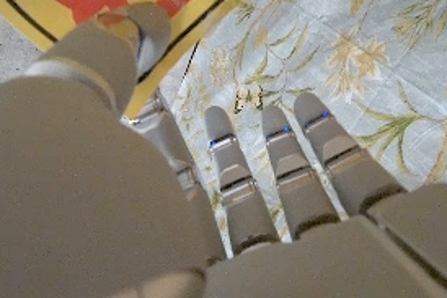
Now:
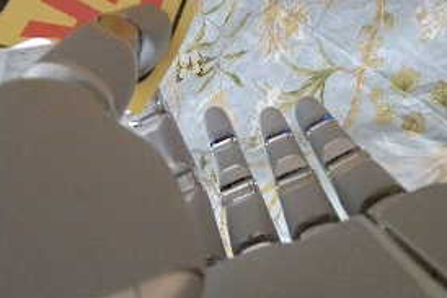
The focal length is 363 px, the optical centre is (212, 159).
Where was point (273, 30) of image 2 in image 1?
[344, 68]
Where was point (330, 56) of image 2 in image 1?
[412, 101]
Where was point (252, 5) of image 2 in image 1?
[321, 40]
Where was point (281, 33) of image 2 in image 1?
[354, 72]
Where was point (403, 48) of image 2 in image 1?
out of view
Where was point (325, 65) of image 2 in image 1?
[406, 112]
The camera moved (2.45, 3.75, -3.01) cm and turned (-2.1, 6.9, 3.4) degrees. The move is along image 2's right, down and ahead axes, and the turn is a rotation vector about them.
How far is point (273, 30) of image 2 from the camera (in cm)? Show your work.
Same point in image 1: (344, 68)
Lens distortion: small, but non-square pixels can throw off triangulation
Depth ≈ 58.6 cm
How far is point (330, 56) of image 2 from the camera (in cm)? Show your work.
Same point in image 1: (412, 101)
Lens distortion: small, but non-square pixels can throw off triangulation
Depth ≈ 51.7 cm
